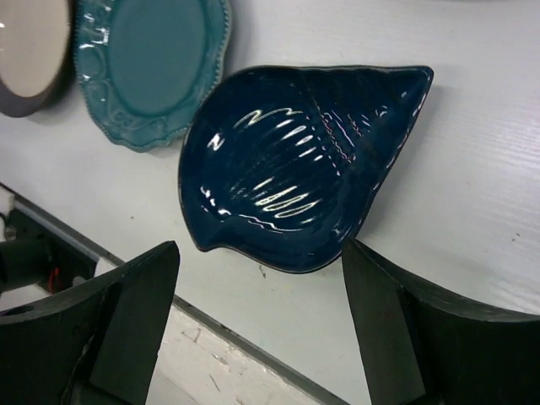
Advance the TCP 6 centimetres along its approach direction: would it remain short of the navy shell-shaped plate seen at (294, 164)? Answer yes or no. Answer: Yes.
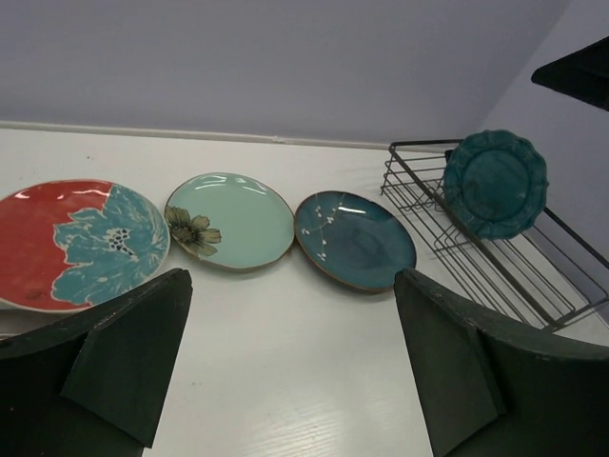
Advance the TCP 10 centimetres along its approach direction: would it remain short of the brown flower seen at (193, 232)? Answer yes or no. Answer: Yes.
